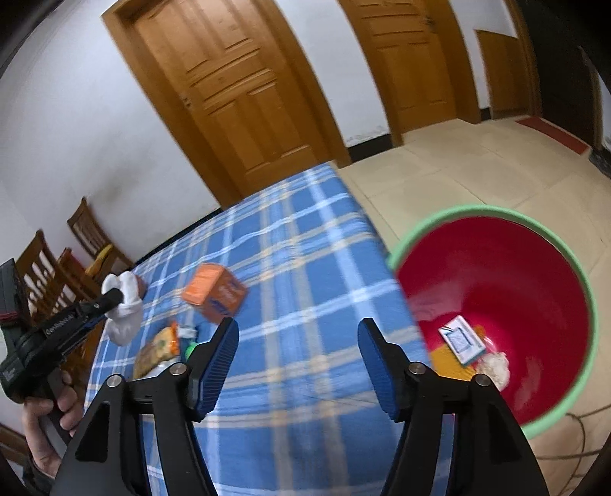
The beige tiled floor at <458, 168> or the yellow-orange snack wrapper at <158, 347>, which one's closer?
Answer:
yellow-orange snack wrapper
Pixel <274, 120> or pixel <379, 100>, which one's closer?
Answer:
pixel <379, 100>
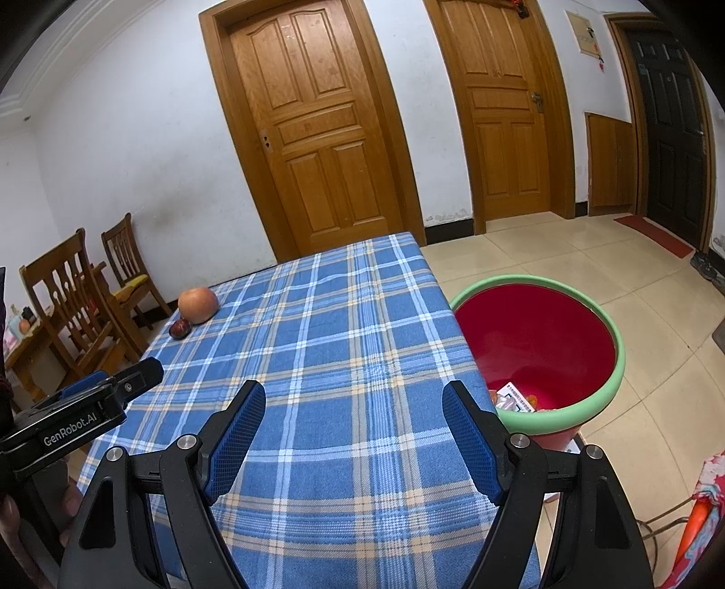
Pixel <320, 151> or pixel <393, 275>, which one's closer?
Answer:
pixel <393, 275>
Pixel <470, 89> or the apple at <198, 305>, which one's closer?
Answer:
apple at <198, 305>
